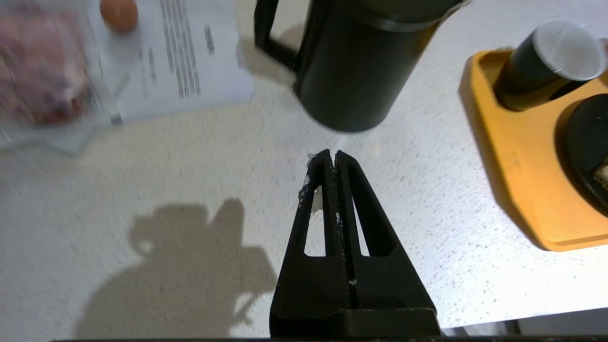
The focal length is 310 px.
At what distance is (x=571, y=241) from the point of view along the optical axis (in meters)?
0.385

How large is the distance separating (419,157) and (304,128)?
159 mm

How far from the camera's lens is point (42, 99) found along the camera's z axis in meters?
0.332

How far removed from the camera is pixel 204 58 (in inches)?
16.31

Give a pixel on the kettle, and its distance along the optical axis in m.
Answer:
(356, 71), 0.297 m

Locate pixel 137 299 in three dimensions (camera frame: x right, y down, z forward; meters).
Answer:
(-0.175, 0.133, 0.320)

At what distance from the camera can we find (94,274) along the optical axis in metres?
0.324

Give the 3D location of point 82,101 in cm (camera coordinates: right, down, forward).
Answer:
(-26.2, -8.5, 36.0)

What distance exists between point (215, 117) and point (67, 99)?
0.161 meters

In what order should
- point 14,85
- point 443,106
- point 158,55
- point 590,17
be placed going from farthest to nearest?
point 590,17
point 443,106
point 158,55
point 14,85

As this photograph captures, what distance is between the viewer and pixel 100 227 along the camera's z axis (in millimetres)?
339

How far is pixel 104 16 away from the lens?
15.14 inches

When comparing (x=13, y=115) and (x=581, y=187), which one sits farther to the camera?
(x=581, y=187)

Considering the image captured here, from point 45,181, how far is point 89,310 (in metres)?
0.157

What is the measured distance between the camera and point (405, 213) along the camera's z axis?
1.256 ft

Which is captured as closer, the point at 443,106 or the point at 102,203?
the point at 102,203

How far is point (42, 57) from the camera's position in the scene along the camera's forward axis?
34.3 centimetres

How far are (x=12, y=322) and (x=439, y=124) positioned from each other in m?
0.544
